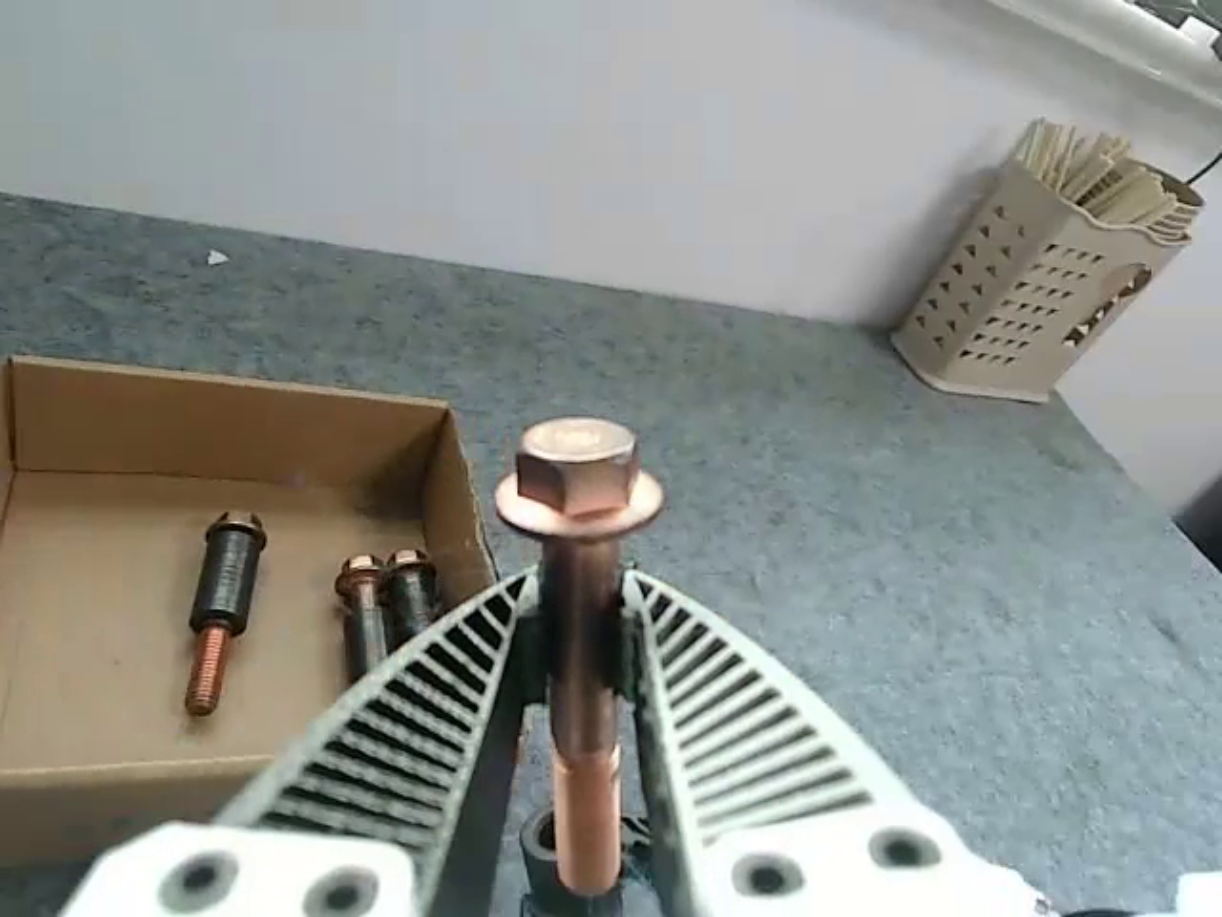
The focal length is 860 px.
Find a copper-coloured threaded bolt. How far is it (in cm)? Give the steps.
Location: (214, 639)
Edge pixels: (199, 714), (215, 626)
Size in pixels = √((215 − 199)² + (714 − 626)²) = 89 px
True size ≈ 2.9 cm
Distance from the camera = focal length × true size / size in pixels = 860 × 2.9 / 89 = 28.0 cm
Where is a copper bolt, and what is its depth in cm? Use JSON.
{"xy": [579, 491], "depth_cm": 11.2}
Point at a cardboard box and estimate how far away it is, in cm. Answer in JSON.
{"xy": [125, 459], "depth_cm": 31.8}
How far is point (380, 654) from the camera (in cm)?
29.6
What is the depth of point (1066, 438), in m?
0.687
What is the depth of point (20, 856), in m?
0.221
